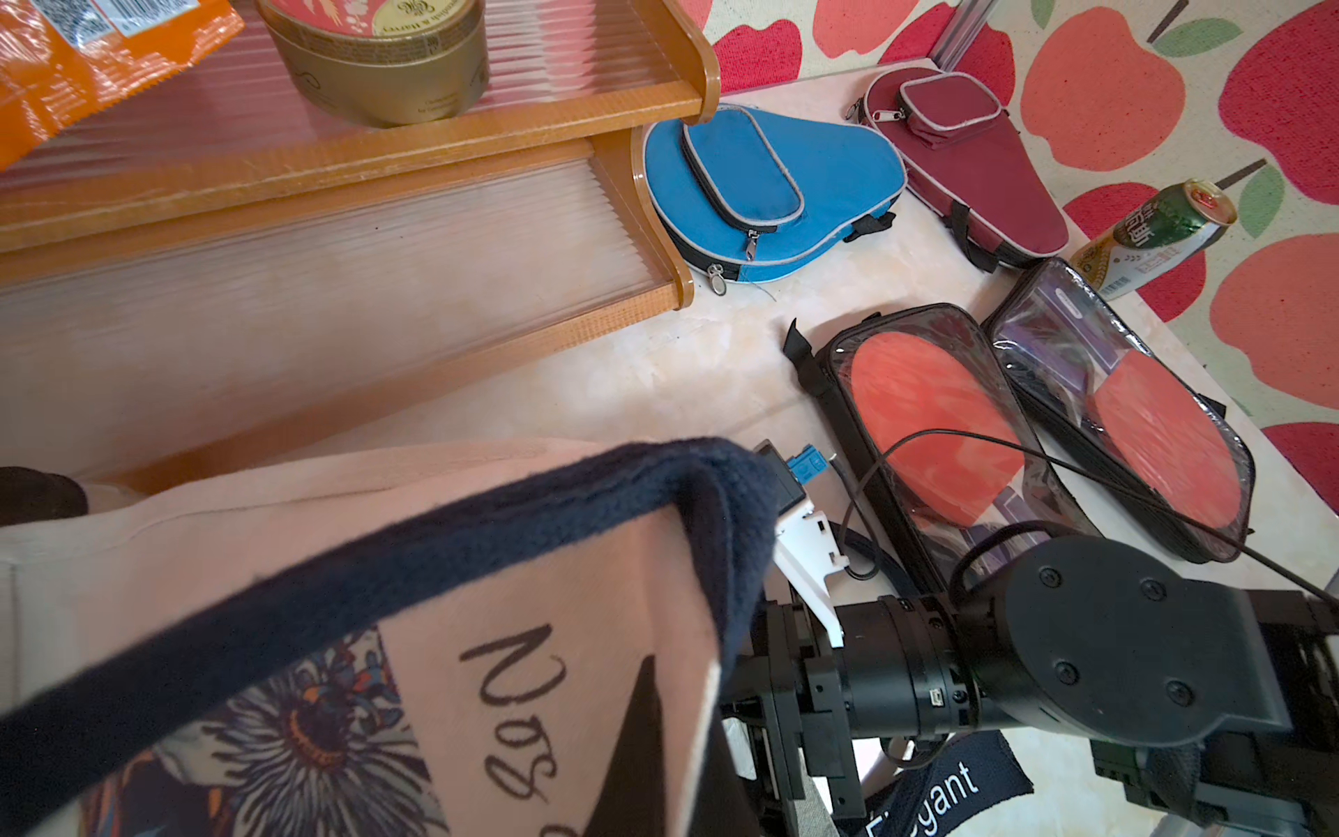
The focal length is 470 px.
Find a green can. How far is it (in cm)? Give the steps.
Pixel: (1151, 232)
Edge pixels: (1134, 210), (1176, 266)
Span in the image = sqrt((1176 - 1134)^2 + (266 - 210)^2) = 70 px
True span: about 6.5 cm
Depth = focal length * true span / span in the image = 470 * 6.5 / 70 = 43.6 cm
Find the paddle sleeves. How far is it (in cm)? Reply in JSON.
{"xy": [935, 413], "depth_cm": 38.3}
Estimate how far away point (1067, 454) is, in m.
0.430
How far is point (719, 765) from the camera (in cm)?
6.3
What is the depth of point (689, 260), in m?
0.420
